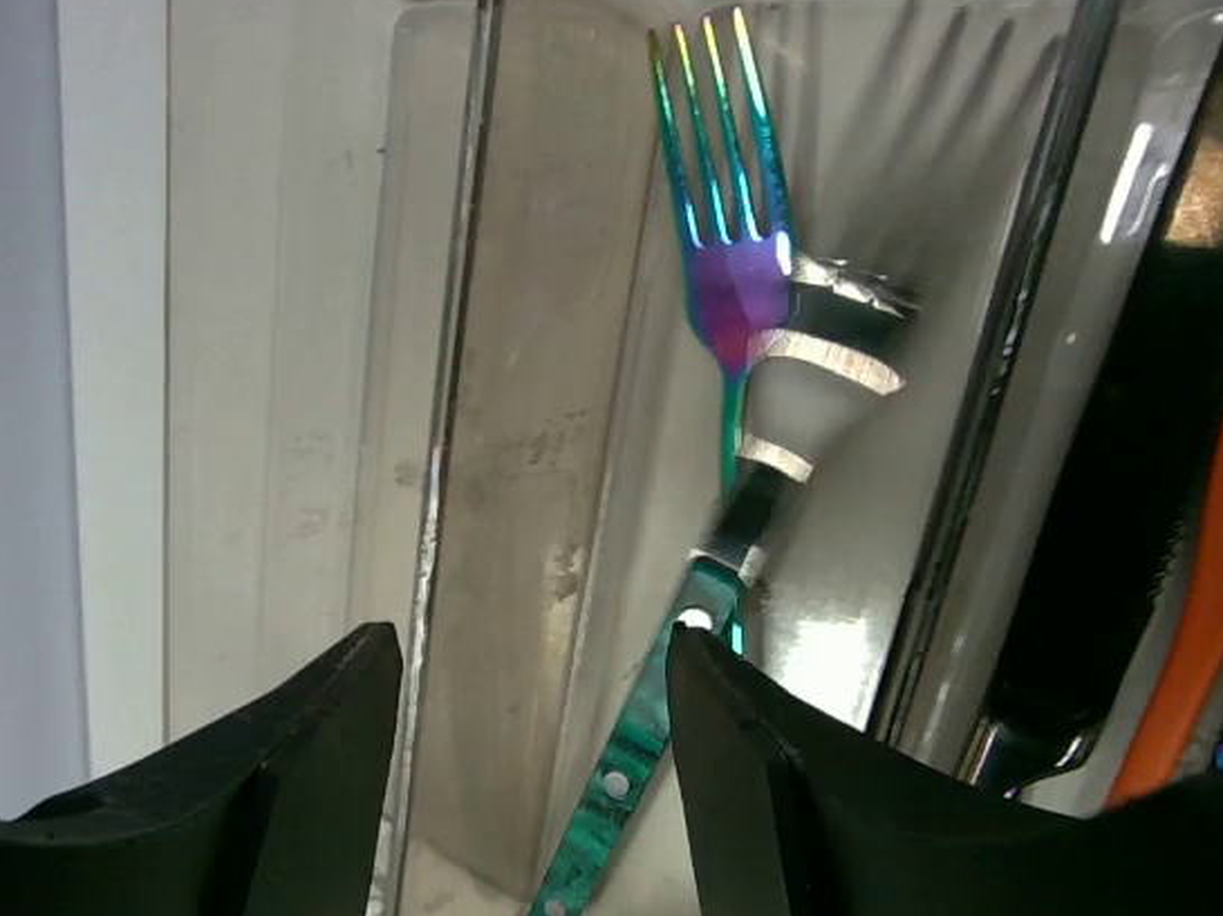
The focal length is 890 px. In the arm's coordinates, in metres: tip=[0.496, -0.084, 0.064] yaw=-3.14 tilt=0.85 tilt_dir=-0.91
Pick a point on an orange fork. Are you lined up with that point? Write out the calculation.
Orange fork: at (1221, 587)
Spot straight below the gripper: (681, 570)
Offset right in the image: about 0.094 m
Offset up in the image: about 0.012 m
Image right, in the arm's axes = (cos(yaw), sin(yaw)) = (cos(-3.14), sin(-3.14)) = (-1.000, -0.002)
Image up, in the arm's axes = (-sin(yaw), cos(yaw)) = (0.002, -1.000)
Move = offset right * image right + offset up * image up = 0.094 * (-1.000, -0.002) + 0.012 * (0.002, -1.000) = (-0.094, -0.012) m
Goal = tip + move = (0.496, -0.084) + (-0.094, -0.012) = (0.402, -0.096) m
Length of the move = sqrt((-0.094)^2 + (-0.012)^2) = 0.095 m
Lined up (within 0.02 m)? 0.095 >= 0.02, so no
